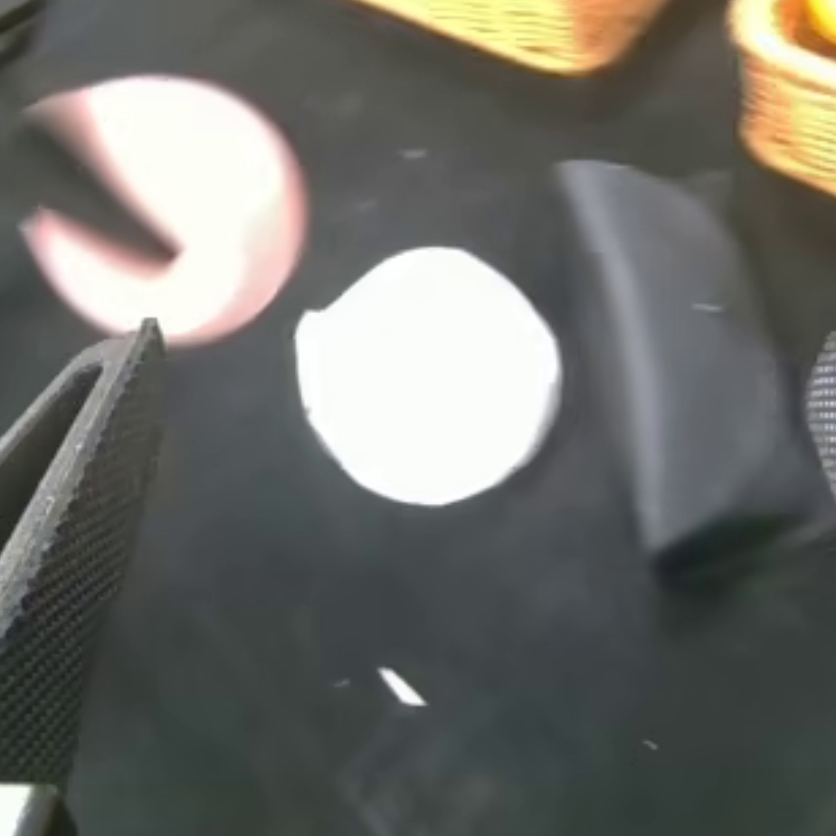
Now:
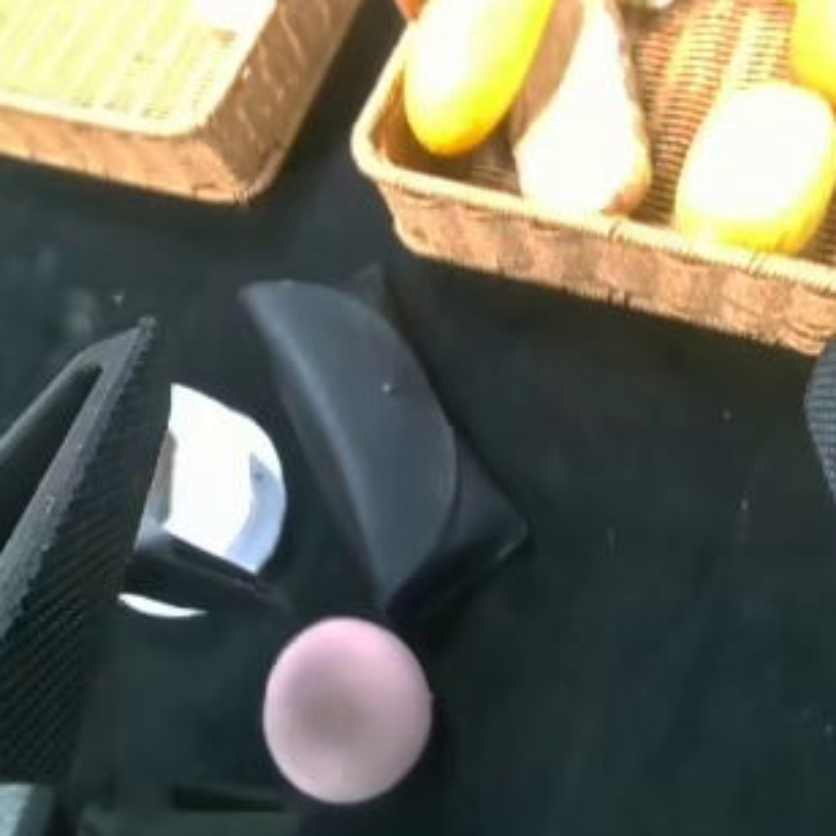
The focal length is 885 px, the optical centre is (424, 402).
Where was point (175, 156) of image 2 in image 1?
[515, 10]
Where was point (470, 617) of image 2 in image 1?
[745, 600]
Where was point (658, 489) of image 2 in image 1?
out of view
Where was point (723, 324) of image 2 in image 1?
out of view
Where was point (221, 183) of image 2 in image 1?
[560, 48]
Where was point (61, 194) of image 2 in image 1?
[378, 37]
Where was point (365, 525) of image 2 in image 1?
[650, 460]
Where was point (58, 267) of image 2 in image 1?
[359, 114]
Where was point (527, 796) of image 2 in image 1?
[769, 827]
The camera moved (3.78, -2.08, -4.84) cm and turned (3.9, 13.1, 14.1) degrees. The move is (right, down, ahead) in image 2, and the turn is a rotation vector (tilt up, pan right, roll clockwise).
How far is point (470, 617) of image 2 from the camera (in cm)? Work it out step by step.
Match in image 1: (745, 600)
Lens distortion: small
Corrected for the turn = (745, 600) rotated by (-3.9, -13.1, -14.1) degrees = (578, 593)
Shift in x = 578 - 470 = 108 px
Pixels from centre = 578 - 424 = 154 px
Depth = (focal length * move right - pixels from centre * move ahead) / shift = (885 * 3.78 - 154 * (-4.84)) / 108 = (3345.3 - (-745.36)) / 108 = 4090.66 / 108 = 37.9 cm
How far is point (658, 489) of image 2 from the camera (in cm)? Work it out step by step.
Match in image 1: out of view, so can't triangulate
Estimated depth ≈ 37.5 cm
